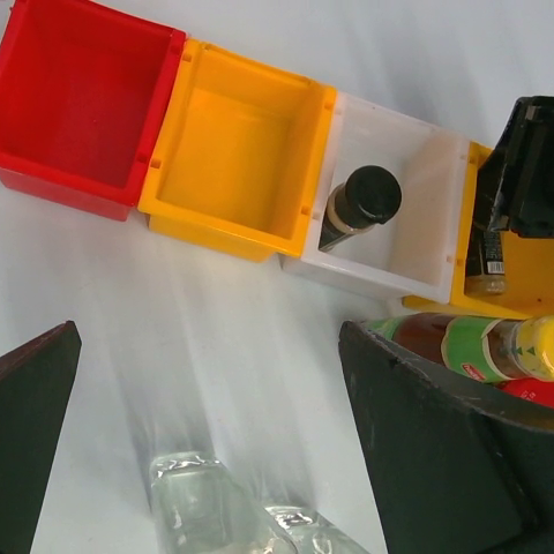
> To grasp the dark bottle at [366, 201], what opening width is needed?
4 centimeters
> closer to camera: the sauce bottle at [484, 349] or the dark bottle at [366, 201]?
the sauce bottle
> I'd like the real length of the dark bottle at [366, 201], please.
6 centimeters
